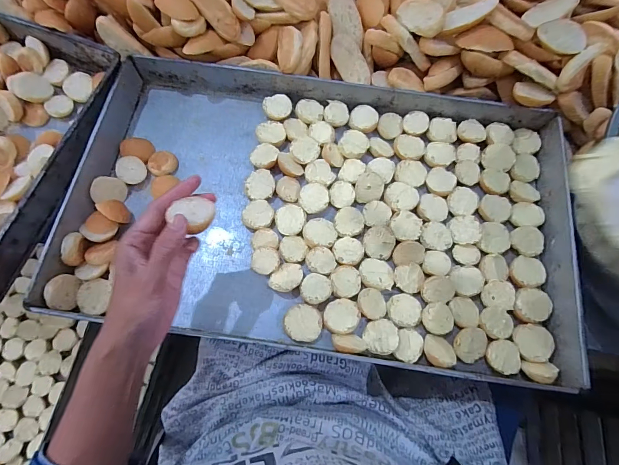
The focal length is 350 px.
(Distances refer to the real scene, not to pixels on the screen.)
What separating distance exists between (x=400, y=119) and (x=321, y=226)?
0.669ft

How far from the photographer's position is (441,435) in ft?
1.382

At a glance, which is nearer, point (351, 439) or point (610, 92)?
point (351, 439)

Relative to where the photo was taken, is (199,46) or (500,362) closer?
(500,362)

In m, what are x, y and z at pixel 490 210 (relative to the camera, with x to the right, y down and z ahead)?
(0.245, -0.029, 0.467)

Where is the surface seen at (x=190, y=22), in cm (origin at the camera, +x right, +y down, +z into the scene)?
(-15.3, -27.1, 44.6)

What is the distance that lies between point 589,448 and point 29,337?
3.698ft

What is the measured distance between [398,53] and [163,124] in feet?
1.173

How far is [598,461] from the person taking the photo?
0.648 metres

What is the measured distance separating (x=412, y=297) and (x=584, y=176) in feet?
0.773

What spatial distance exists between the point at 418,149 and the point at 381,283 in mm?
206

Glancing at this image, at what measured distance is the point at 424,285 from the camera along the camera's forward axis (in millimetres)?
431

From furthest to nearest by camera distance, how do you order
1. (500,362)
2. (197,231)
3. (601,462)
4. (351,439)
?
(601,462) > (500,362) > (351,439) > (197,231)

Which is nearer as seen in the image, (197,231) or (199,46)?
(197,231)

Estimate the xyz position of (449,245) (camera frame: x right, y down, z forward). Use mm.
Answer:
(185, 17, 455)

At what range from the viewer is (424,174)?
48.6 centimetres

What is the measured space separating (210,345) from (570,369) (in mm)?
425

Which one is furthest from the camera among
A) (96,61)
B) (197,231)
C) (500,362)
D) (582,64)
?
(96,61)

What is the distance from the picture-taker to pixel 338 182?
0.479 m

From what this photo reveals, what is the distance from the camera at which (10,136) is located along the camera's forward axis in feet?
1.554

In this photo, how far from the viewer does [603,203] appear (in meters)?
0.238

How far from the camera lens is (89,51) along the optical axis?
487 mm

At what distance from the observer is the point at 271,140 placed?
19.41 inches
